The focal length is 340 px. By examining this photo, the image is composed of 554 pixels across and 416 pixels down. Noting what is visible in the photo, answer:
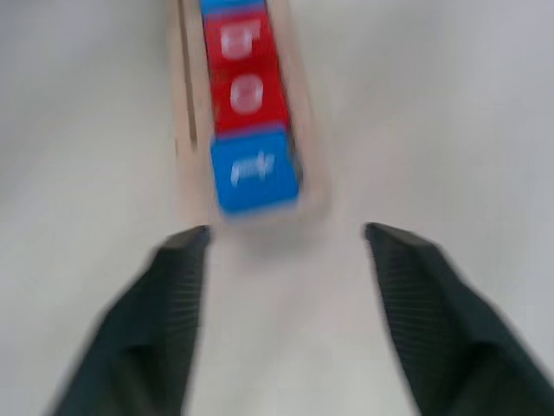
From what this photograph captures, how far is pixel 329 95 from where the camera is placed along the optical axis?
6.55 inches

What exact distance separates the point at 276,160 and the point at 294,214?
0.101ft

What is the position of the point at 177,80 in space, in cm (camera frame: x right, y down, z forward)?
(-4.5, -6.1, 16.2)

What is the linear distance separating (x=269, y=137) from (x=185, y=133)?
0.155ft

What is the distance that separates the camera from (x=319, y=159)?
0.152 metres

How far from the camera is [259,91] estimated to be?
142mm

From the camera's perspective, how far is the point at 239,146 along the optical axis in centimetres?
12.3

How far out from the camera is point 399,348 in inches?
3.06

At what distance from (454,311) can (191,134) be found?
4.83 inches

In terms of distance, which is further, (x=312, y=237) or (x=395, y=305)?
(x=312, y=237)

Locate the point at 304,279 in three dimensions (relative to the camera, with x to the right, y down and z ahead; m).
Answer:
(0.013, 0.028, 0.136)

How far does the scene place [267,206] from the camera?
0.121 m

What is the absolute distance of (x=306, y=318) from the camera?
0.432 feet

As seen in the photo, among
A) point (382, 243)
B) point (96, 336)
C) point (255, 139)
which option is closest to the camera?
point (96, 336)

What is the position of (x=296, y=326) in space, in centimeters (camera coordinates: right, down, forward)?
(0.9, 4.5, 13.1)

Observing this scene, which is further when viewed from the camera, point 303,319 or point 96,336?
point 303,319

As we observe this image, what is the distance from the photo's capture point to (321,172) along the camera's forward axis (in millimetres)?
150

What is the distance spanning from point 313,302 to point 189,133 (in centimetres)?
8.9

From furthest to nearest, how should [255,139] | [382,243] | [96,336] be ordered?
[255,139], [382,243], [96,336]

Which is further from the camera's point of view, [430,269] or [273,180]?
[273,180]

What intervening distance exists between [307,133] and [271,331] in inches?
3.35

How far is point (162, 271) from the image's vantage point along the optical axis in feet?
0.235

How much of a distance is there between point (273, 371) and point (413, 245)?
0.259 feet
